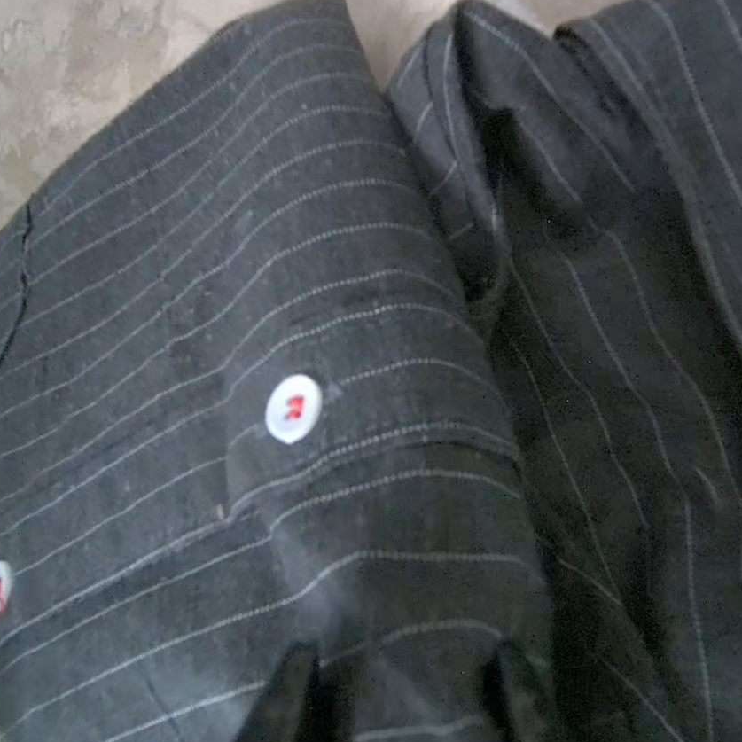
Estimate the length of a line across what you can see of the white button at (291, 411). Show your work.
Real size ≈ 1.2 cm
Opposite edges: (278, 439), (309, 377)
Apparent size = √((309 − 278)² + (439 − 377)²) = 69 px
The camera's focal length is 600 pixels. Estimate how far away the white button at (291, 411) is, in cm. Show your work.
Distance = focal length × real size / apparent size = 600 × 1.2 / 69 = 10.4 cm
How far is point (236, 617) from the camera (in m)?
0.114
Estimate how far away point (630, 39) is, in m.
0.136
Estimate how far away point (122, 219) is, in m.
0.175
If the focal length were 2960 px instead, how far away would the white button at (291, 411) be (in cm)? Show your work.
Distance = focal length × real size / apparent size = 2960 × 1.2 / 69 = 51.5 cm
